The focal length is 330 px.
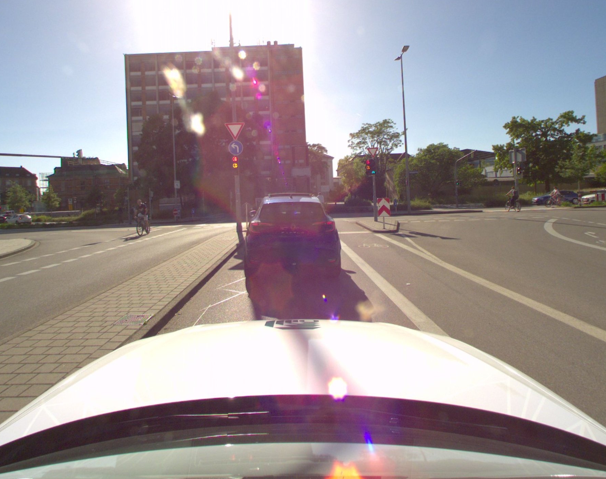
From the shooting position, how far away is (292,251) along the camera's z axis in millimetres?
5842

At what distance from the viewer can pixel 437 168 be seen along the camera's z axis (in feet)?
134

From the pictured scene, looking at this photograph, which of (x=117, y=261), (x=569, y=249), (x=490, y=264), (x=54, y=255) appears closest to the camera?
(x=490, y=264)

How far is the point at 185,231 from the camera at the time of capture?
55.1 feet

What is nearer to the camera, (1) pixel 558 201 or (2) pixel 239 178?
(1) pixel 558 201

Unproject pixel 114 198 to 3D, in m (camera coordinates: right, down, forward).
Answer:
(-43.15, -9.22, 72.85)

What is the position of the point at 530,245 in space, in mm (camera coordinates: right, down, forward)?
(6277, 131, 9625)

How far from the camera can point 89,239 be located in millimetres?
15456

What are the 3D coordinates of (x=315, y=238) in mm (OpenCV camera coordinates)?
(191, -36, 5879)

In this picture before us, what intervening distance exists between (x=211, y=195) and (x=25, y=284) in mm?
46088

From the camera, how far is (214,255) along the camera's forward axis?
26.8 ft

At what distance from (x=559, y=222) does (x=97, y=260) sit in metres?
17.3

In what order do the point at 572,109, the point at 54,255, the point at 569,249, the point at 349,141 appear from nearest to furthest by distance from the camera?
1. the point at 569,249
2. the point at 54,255
3. the point at 572,109
4. the point at 349,141

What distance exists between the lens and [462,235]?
12161 millimetres

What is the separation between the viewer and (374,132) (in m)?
63.9

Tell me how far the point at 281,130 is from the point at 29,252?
230 feet

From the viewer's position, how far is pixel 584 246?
9425mm

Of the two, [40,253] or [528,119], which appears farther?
[528,119]

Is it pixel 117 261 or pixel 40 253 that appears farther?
pixel 40 253

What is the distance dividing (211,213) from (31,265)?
42385 millimetres

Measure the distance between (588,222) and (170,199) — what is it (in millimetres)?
64795

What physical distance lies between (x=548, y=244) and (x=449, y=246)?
8.93 feet

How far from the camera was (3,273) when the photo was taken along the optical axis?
7802 mm
